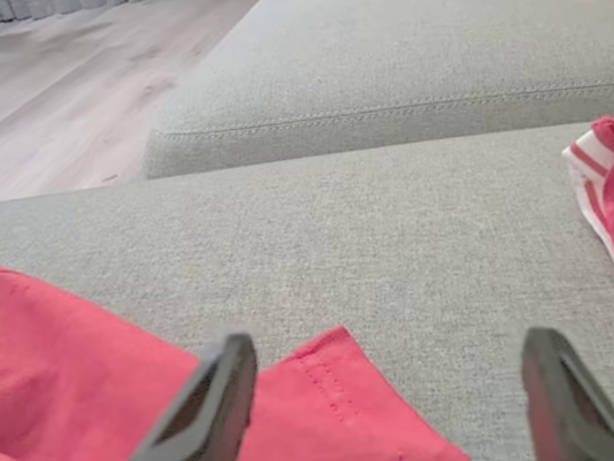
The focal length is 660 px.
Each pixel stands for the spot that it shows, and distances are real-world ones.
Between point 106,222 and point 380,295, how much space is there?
183 mm

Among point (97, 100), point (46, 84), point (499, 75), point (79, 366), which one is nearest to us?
point (79, 366)

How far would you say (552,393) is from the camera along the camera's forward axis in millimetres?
86

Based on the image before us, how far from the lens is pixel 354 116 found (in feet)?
2.007

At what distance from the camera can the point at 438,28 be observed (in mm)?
675

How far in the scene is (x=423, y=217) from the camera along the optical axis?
0.303m

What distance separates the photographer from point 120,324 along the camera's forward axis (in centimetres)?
21.1

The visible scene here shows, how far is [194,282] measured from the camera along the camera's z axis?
0.933 ft

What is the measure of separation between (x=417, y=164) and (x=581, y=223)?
0.386ft

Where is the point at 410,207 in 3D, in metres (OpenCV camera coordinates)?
(0.049, -0.011, 0.314)

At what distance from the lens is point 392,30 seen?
0.695 meters

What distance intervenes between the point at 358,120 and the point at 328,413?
0.459 metres

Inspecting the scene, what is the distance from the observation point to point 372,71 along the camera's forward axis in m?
0.633

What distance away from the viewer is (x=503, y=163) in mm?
354

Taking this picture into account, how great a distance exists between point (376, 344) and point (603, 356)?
0.247 feet

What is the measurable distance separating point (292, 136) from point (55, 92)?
188.8 cm

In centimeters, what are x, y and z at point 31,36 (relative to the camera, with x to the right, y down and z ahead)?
(-126.3, -88.5, 331.7)

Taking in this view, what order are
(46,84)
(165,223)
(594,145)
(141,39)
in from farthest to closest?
(141,39), (46,84), (165,223), (594,145)

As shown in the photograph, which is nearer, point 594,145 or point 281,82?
point 594,145

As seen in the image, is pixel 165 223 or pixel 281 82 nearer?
pixel 165 223

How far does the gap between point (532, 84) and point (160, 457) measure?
564 millimetres

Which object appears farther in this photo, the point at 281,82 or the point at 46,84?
the point at 46,84

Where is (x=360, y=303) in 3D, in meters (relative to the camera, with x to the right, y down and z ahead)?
(0.020, 0.027, 0.249)
